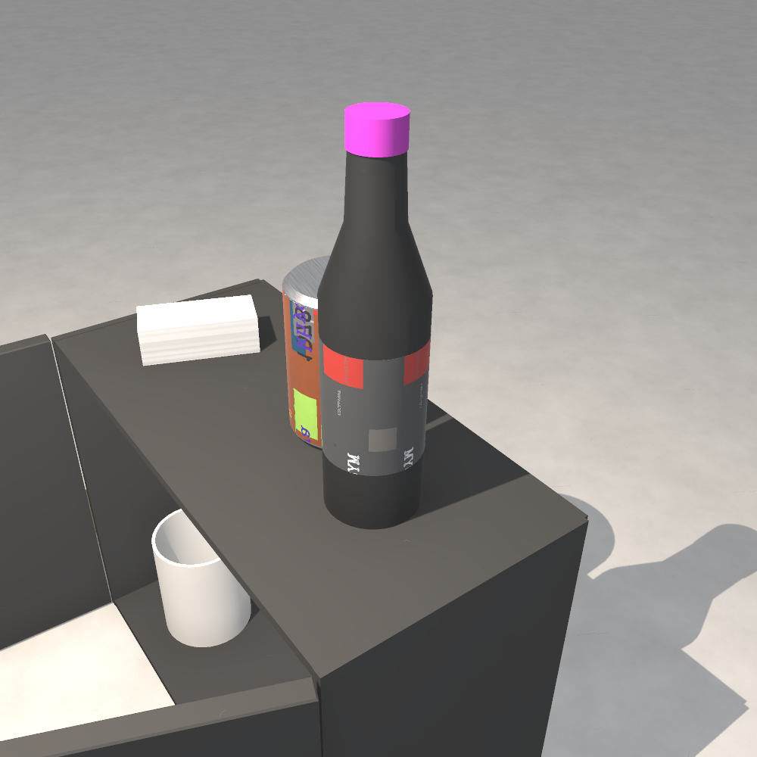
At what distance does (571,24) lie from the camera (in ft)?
11.740

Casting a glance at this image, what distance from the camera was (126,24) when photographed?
344.4 centimetres

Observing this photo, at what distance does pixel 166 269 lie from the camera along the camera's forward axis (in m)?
1.465

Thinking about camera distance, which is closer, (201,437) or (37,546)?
(201,437)

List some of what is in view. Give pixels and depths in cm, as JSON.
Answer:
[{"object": "bottle", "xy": [374, 332], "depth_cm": 40.7}, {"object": "mug", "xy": [197, 589], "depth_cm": 72.6}]

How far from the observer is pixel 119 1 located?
393.6 cm

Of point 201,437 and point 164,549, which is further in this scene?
point 164,549

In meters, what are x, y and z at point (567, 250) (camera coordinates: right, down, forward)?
(0.356, -0.241, 1.554)

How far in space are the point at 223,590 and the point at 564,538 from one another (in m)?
0.372

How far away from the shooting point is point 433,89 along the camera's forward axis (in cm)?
258.1

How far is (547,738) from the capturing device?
0.701 m

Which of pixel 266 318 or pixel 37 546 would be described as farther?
pixel 37 546

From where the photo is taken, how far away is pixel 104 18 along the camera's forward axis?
355.7 cm

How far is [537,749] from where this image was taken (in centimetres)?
60.3

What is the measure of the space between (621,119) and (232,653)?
6.608 ft

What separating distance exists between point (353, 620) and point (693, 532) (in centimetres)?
61.4

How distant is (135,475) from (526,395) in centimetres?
57.8

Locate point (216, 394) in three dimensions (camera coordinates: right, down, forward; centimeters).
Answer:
(-11.7, 1.2, 59.3)
